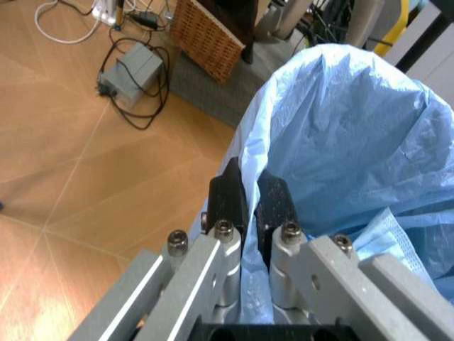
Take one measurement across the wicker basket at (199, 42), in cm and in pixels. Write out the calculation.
Actual size ≈ 17.8 cm
Endpoints: (188, 55), (219, 21)
Apparent size = √((219 - 188)² + (55 - 21)²) = 46 px
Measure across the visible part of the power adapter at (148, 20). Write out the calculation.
Actual size ≈ 11.7 cm
Endpoints: (134, 20), (157, 20)
Apparent size = 157 - 134 = 23 px
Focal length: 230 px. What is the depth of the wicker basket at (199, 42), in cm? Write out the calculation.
Distance from the camera = focal length × actual size / apparent size = 230 × 17.8 / 46 = 89.0 cm
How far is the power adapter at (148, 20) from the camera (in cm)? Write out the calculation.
Distance from the camera = focal length × actual size / apparent size = 230 × 11.7 / 23 = 117.0 cm
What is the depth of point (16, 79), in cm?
77.2
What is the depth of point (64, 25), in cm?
95.3
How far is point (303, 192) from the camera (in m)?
0.210
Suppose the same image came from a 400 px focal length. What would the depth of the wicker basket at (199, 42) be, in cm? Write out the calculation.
Distance from the camera = focal length × actual size / apparent size = 400 × 17.8 / 46 = 154.8 cm
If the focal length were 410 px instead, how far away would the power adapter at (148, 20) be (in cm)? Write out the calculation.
Distance from the camera = focal length × actual size / apparent size = 410 × 11.7 / 23 = 208.6 cm
